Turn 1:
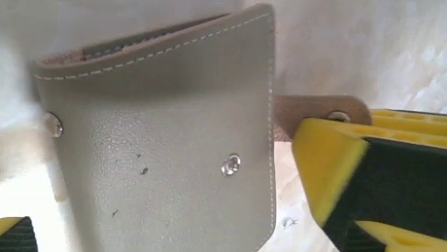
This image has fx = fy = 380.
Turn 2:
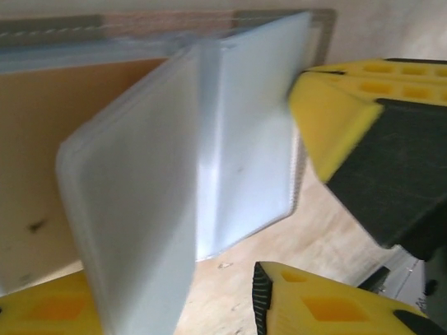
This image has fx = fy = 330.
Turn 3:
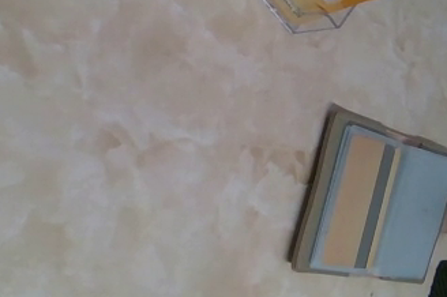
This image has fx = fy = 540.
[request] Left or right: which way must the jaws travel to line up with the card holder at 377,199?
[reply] Right, no doubt.
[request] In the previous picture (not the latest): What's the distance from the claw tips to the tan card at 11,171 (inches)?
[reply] Looks like 2.2 inches.
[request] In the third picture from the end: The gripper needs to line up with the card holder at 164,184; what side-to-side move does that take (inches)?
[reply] 0.3 inches to the left, more or less.
